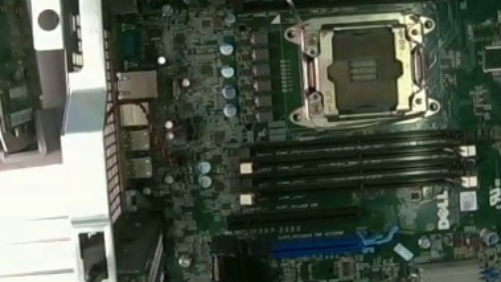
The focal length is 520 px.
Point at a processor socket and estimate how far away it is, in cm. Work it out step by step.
Location: (362, 61)
Opposite edges: (301, 75), (424, 67)
Span in pixels = √((424 - 301)² + (75 - 67)²) = 123 px
Actual span ≈ 8.4 cm
Depth = focal length × actual span / span in pixels = 520 × 8.4 / 123 = 35.5 cm
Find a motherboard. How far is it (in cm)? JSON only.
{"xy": [341, 107], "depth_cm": 35.2}
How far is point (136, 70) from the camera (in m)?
0.340
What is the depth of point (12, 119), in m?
0.304
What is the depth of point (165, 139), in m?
0.351
